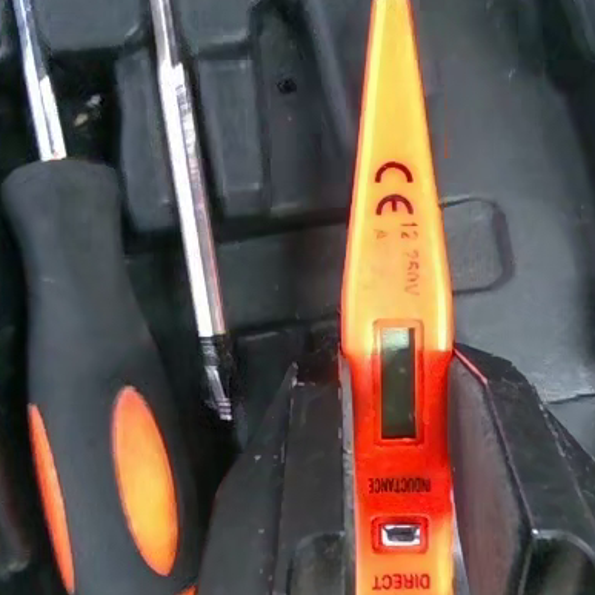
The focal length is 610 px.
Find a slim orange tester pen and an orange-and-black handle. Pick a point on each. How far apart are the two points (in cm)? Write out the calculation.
Slim orange tester pen: at (389, 314), depth ~ 9.0 cm
Orange-and-black handle: at (99, 469), depth ~ 9.6 cm
Gap in the image plane ~ 5.2 cm
Depth gap = 9.6 - 9.0 = 0.6 cm
Straight-line distance = sqrt(gap in the image plane**2 + depth gap**2) = sqrt(5.2**2 + 0.6**2) = 5.2 cm
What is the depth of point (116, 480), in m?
0.096
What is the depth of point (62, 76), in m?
0.105
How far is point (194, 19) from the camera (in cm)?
10.4
